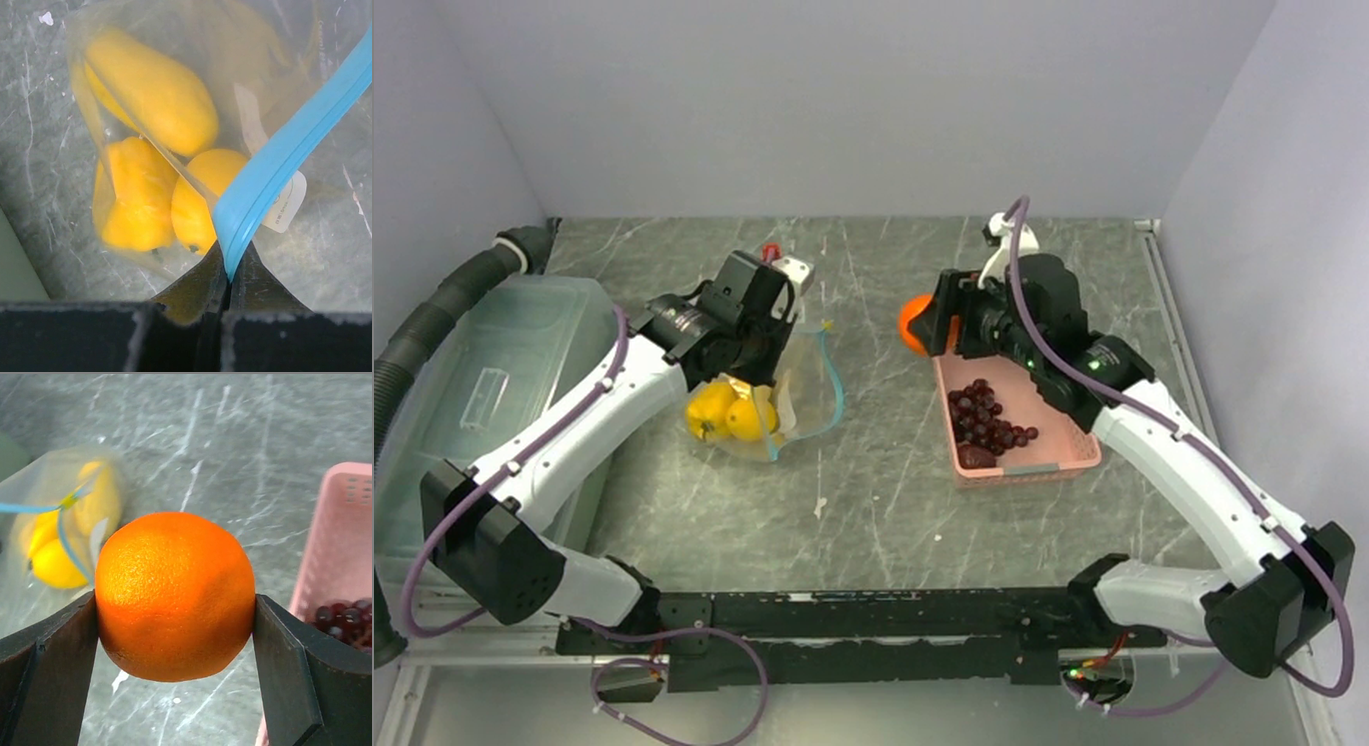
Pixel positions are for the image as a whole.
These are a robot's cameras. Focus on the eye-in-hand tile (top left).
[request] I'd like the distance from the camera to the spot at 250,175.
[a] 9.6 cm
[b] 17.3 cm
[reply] a
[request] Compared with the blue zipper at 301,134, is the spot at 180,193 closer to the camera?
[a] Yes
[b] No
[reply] b
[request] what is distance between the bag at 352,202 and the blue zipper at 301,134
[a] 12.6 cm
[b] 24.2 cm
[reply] b
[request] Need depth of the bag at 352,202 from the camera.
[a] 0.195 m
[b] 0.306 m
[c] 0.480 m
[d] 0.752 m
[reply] b
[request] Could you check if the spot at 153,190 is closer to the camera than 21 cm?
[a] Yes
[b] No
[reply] b
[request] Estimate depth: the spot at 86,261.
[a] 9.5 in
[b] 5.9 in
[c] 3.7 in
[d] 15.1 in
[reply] d
